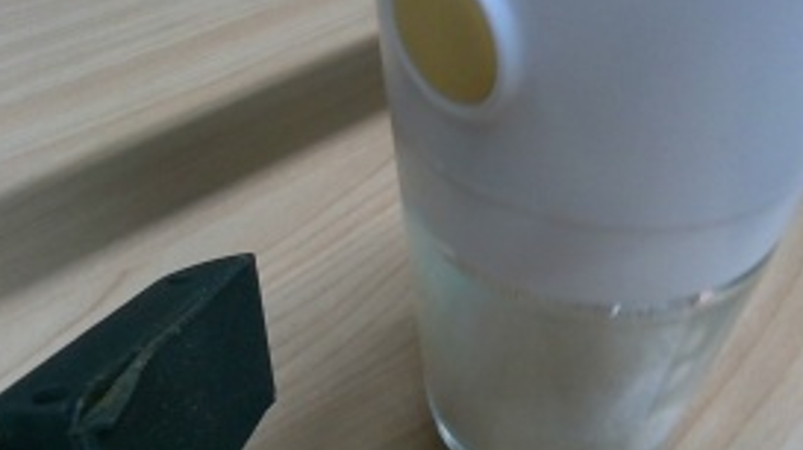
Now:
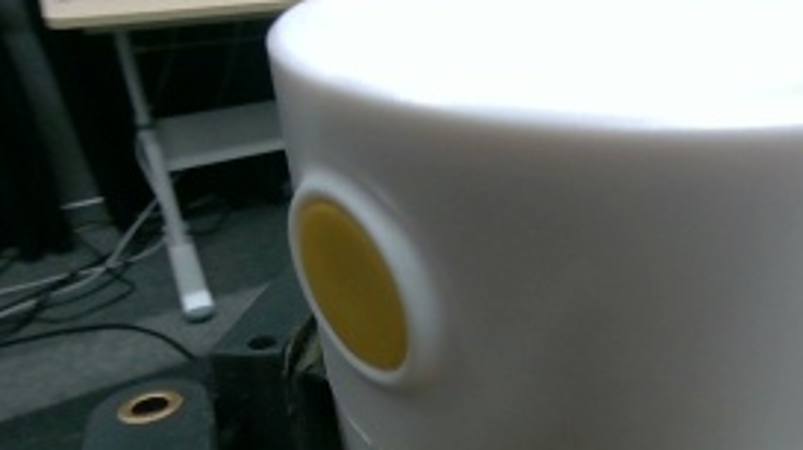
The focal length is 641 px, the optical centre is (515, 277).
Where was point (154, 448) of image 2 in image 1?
on the gripper
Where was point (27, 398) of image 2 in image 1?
out of view
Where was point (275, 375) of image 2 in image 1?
on the gripper
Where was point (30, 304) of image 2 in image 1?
out of view
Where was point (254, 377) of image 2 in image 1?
on the gripper
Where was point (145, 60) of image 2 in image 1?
out of view
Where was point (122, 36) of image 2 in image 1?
out of view
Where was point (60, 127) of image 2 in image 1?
out of view
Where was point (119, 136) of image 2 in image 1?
out of view
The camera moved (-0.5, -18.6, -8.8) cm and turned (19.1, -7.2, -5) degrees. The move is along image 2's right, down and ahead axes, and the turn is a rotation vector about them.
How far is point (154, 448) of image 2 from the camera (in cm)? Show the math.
In image 1: it moves with the camera, so can't triangulate
Estimated depth: about 6.5 cm
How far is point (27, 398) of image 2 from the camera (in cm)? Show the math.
In image 1: out of view, so can't triangulate
Estimated depth: about 121.1 cm
